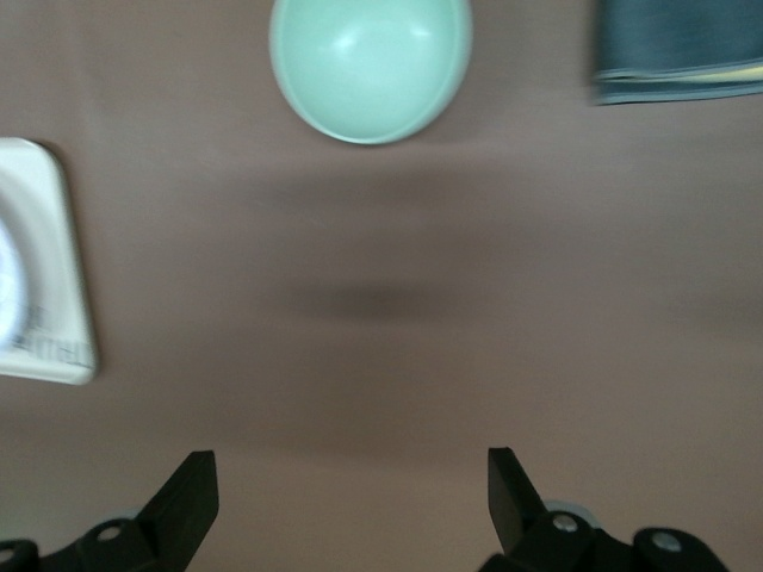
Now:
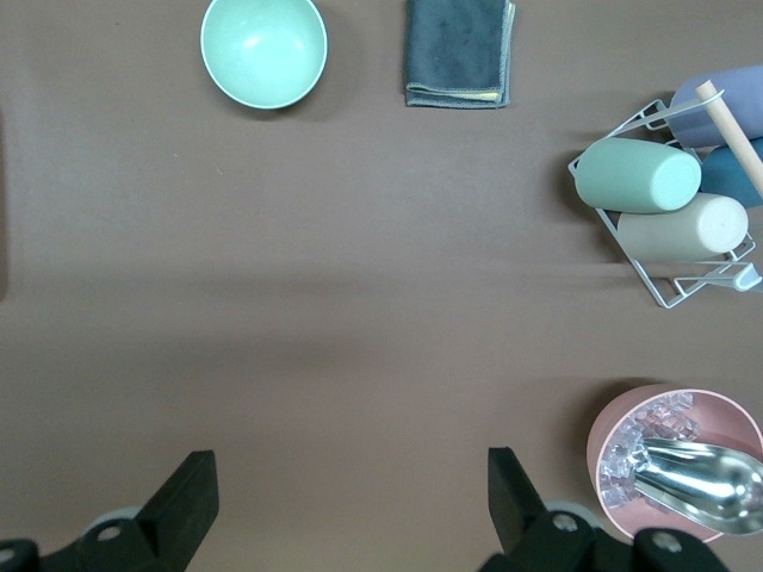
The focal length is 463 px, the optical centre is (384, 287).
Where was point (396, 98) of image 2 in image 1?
[577, 95]
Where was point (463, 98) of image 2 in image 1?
[703, 82]
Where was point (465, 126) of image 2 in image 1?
[703, 131]
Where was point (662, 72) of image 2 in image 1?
out of view
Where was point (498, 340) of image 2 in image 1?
[743, 464]
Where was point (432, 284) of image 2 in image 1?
[631, 379]
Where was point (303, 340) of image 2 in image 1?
[438, 443]
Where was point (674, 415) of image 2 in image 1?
out of view
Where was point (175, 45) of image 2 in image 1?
[248, 58]
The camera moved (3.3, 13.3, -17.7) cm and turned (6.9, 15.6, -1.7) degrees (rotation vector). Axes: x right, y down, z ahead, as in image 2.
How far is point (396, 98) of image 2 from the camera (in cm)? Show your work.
In image 1: (577, 95)
Lens distortion: small
Corrected for the turn = (577, 95) rotated by (-6.9, -15.6, 1.7) degrees = (441, 172)
Shift in y = 172 − 98 = 74 px
Pixels from centre = 172 − 287 = -115 px
Depth = (focal length × move down − pixels from centre × move ahead) ÷ shift = (463 × 13.3 − (-115) × (-17.7)) ÷ 74 = (6157.9 − 2035.5) ÷ 74 = 4122.4 ÷ 74 = 55.7 cm
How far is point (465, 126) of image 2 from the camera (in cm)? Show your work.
In image 1: (703, 131)
Lens distortion: small
Corrected for the turn = (703, 131) rotated by (-6.9, -15.6, 1.7) degrees = (540, 213)
Shift in y = 213 − 126 = 87 px
Pixels from centre = 213 − 287 = -74 px
Depth = (focal length × move down − pixels from centre × move ahead) ÷ shift = (463 × 13.3 − (-74) × (-17.7)) ÷ 87 = (6157.9 − 1309.8) ÷ 87 = 4848.1 ÷ 87 = 55.7 cm
